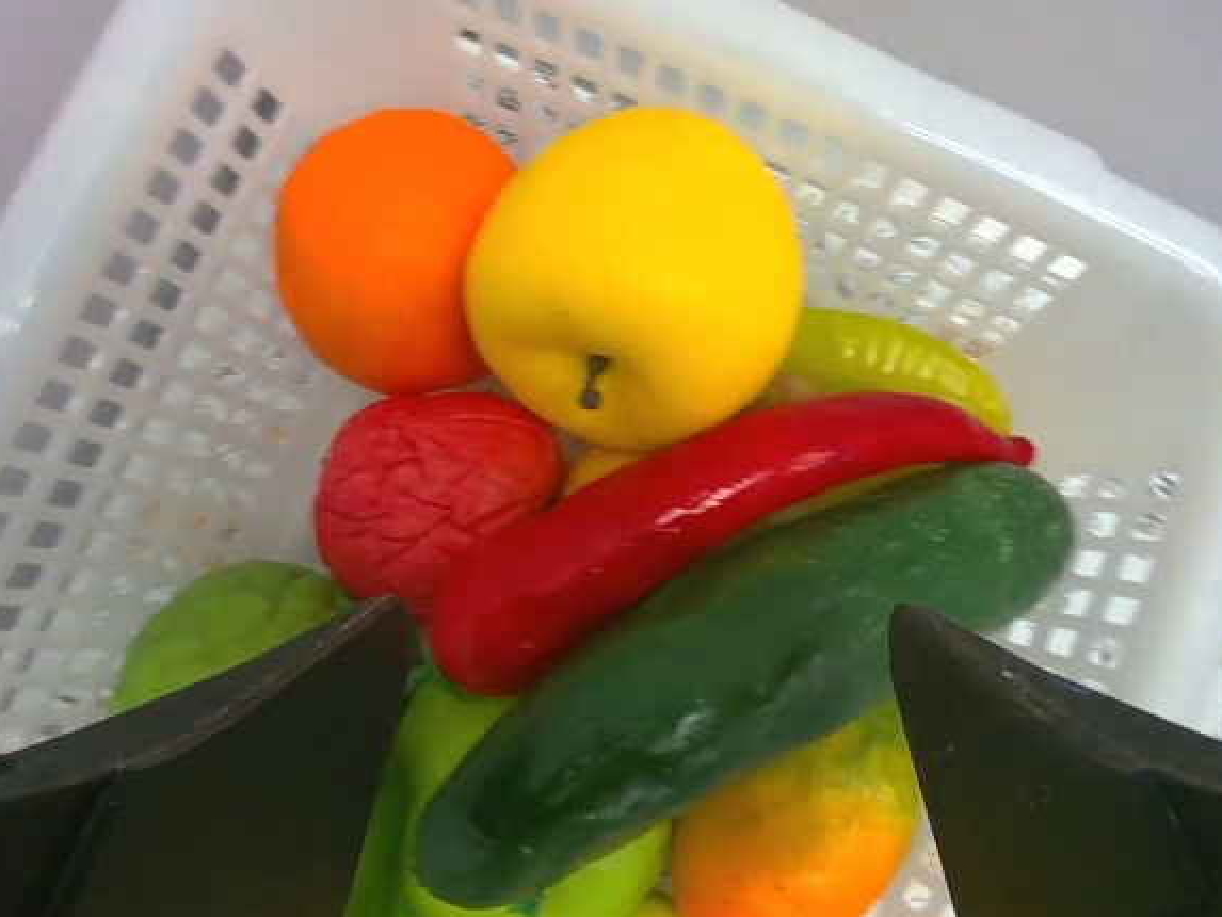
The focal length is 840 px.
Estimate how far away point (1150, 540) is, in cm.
18.9
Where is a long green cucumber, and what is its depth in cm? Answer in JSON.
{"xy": [753, 655], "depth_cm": 16.8}
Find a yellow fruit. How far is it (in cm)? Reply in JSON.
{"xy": [636, 271], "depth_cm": 17.3}
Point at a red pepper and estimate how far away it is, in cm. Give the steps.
Location: (579, 564)
Opposite edges: (429, 643), (955, 407)
Apparent size = √((955 - 429)² + (643 - 407)²) = 577 px
Actual size ≈ 13.4 cm
Distance from the camera = focal length · actual size / apparent size = 840 · 13.4 / 577 = 19.5 cm
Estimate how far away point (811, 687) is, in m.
0.171
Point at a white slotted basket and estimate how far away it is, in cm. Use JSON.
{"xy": [167, 416], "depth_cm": 21.4}
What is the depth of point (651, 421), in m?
0.194
